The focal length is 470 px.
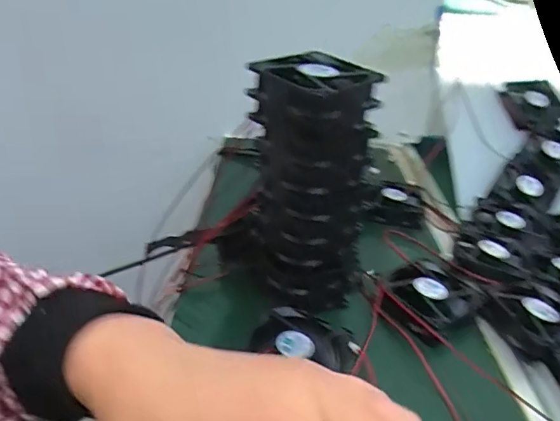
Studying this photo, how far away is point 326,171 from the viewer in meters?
0.377

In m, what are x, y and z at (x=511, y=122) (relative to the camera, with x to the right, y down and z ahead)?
(0.353, -0.134, 0.709)

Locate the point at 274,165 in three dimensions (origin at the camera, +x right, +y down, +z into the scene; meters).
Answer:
(-0.005, -0.039, 0.407)

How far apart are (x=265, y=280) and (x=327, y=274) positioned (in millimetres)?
60

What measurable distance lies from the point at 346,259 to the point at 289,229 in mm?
69

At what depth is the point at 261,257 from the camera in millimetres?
449

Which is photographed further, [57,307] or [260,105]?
[260,105]

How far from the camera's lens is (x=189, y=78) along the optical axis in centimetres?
25.2

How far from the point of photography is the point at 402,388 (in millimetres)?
426

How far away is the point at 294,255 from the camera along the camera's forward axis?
424 mm

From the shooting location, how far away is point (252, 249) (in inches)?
18.05

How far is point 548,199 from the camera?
63.0 cm

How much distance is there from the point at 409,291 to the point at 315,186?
0.166m

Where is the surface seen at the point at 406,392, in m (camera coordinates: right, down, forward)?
(0.115, 0.165, 0.425)

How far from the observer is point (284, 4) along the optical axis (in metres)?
0.364

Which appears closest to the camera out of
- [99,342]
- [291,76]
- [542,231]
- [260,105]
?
[99,342]

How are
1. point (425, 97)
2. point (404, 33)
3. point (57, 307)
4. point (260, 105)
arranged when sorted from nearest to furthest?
point (57, 307) → point (260, 105) → point (404, 33) → point (425, 97)

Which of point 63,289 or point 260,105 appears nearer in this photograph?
point 63,289

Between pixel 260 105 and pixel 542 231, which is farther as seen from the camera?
pixel 542 231

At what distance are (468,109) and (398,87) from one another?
0.359ft

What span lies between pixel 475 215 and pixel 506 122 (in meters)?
0.177

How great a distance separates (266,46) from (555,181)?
1.621ft

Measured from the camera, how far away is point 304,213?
40.5 centimetres
